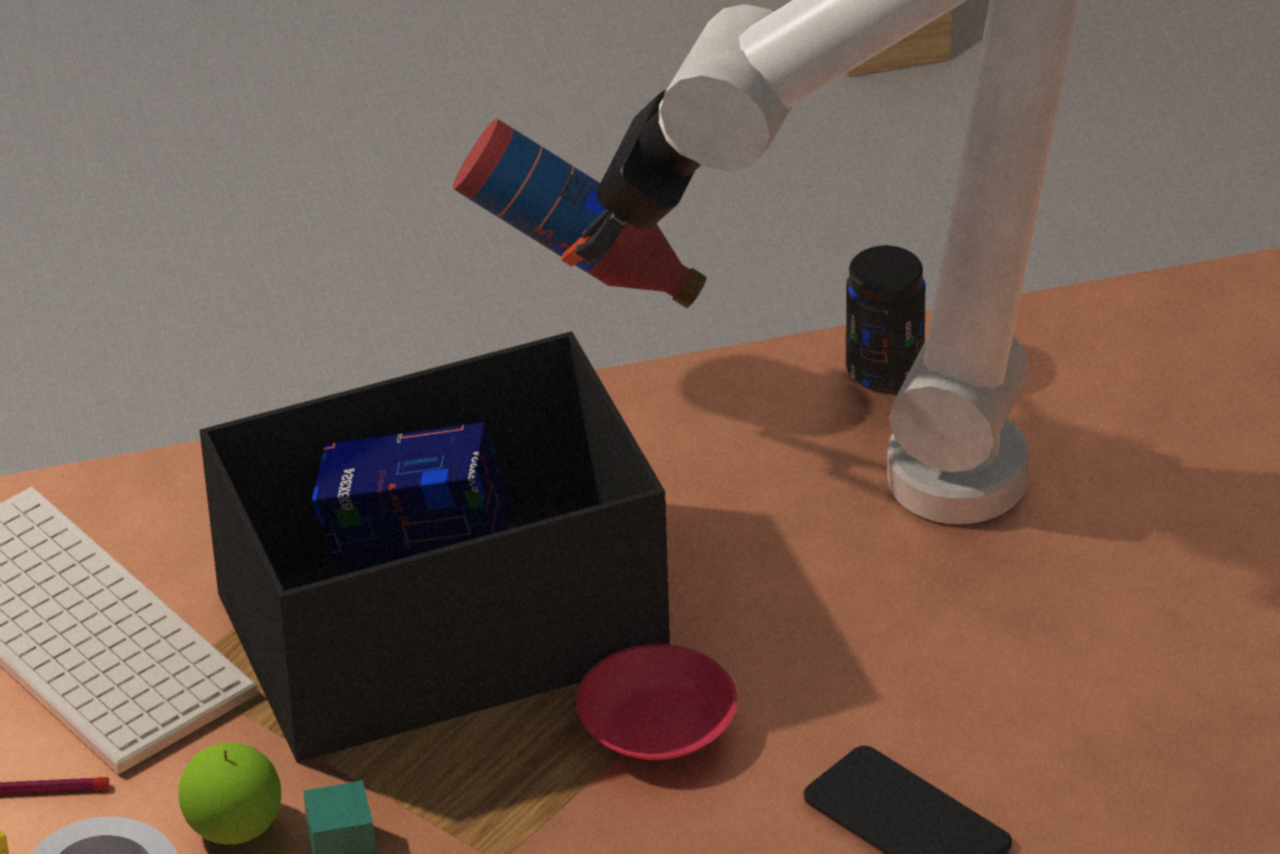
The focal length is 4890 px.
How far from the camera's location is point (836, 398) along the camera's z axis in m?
3.957

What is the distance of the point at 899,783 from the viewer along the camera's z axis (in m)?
3.615

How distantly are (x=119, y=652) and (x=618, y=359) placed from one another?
1774mm

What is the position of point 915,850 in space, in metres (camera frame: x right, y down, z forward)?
(0.201, 0.309, 3.563)

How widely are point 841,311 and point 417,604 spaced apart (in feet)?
6.410

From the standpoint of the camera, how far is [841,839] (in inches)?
141.12

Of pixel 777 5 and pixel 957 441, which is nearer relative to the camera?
pixel 957 441

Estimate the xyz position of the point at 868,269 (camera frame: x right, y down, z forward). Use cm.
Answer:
(18.3, -12.6, 391.0)

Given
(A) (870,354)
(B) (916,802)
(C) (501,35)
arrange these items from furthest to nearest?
1. (C) (501,35)
2. (A) (870,354)
3. (B) (916,802)

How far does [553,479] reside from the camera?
151.51 inches

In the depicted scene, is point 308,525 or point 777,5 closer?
point 308,525

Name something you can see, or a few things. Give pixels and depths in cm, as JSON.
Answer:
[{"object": "jar", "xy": [884, 315], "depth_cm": 390.4}, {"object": "cube", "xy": [339, 819], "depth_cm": 355.2}]

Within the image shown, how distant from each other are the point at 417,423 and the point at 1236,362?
693mm

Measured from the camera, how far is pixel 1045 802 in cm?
360.7

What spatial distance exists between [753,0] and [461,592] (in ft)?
7.998

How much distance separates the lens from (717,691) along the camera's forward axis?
12.085 ft

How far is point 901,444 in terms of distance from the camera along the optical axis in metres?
3.811

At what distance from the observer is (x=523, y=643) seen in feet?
12.032
